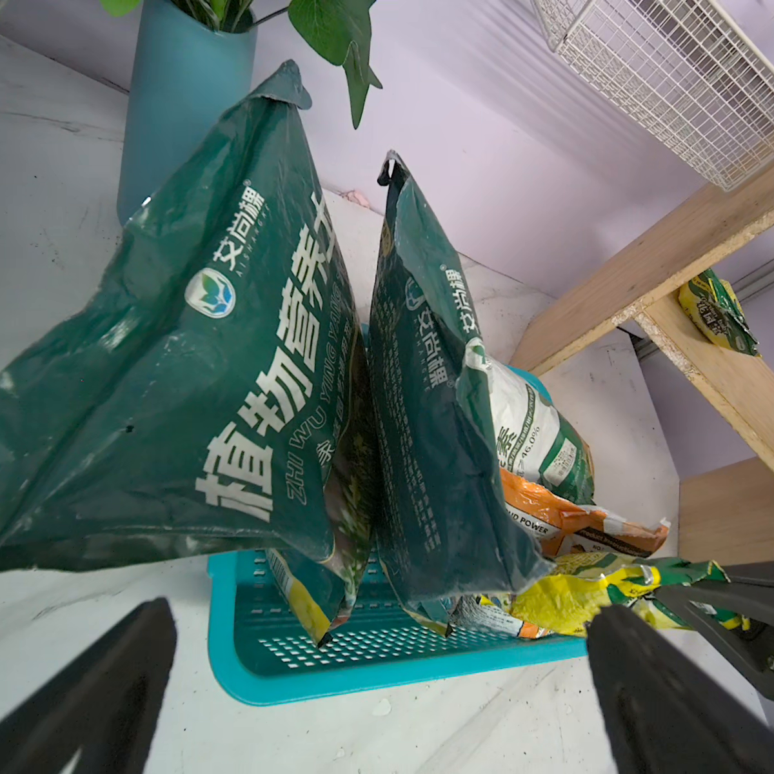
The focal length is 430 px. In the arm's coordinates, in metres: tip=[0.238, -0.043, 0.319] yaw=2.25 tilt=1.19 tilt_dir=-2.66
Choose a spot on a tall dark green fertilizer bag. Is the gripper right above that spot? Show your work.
Tall dark green fertilizer bag: at (173, 431)
Going straight down, the gripper lands at: (228, 700)
Error right in the picture ≈ -0.057 m
Error up in the picture ≈ 0.055 m
Picture right, in the arm's axes = (cos(yaw), sin(yaw)) = (cos(2.25), sin(2.25)) = (-0.628, 0.778)
Picture up, in the arm's axes = (-sin(yaw), cos(yaw)) = (-0.778, -0.628)
Move = error right * picture right + error up * picture up = -0.057 * (-0.628, 0.778) + 0.055 * (-0.778, -0.628) = (-0.007, -0.079) m
New position = tip + move = (0.238, -0.043) + (-0.007, -0.079) = (0.231, -0.122) m
Distance to move = sqrt((-0.007)^2 + (-0.079)^2) = 0.079 m
Lined up (within 0.02 m)? 0.079 >= 0.02, so no
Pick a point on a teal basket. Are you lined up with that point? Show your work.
Teal basket: at (383, 651)
Going straight down, the gripper lands at: (228, 700)
Error right in the picture ≈ 0.101 m
Error up in the picture ≈ 0.031 m
Picture right, in the arm's axes = (cos(yaw), sin(yaw)) = (cos(2.25), sin(2.25)) = (-0.628, 0.778)
Picture up, in the arm's axes = (-sin(yaw), cos(yaw)) = (-0.778, -0.628)
Move = error right * picture right + error up * picture up = 0.101 * (-0.628, 0.778) + 0.031 * (-0.778, -0.628) = (-0.088, 0.059) m
New position = tip + move = (0.238, -0.043) + (-0.088, 0.059) = (0.150, 0.016) m
Distance to move = sqrt((-0.088)^2 + 0.059^2) = 0.106 m
Lined up (within 0.02 m)? 0.106 >= 0.02, so no
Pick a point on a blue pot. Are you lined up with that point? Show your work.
Blue pot: at (189, 66)
Going straight down, the gripper lands at: (228, 700)
Error right in the picture ≈ -0.125 m
Error up in the picture ≈ 0.324 m
Picture right, in the arm's axes = (cos(yaw), sin(yaw)) = (cos(2.25), sin(2.25)) = (-0.628, 0.778)
Picture up, in the arm's axes = (-sin(yaw), cos(yaw)) = (-0.778, -0.628)
Move = error right * picture right + error up * picture up = -0.125 * (-0.628, 0.778) + 0.324 * (-0.778, -0.628) = (-0.174, -0.301) m
New position = tip + move = (0.238, -0.043) + (-0.174, -0.301) = (0.064, -0.344) m
Distance to move = sqrt((-0.174)^2 + (-0.301)^2) = 0.348 m
Lined up (within 0.02 m)? 0.348 >= 0.02, so no
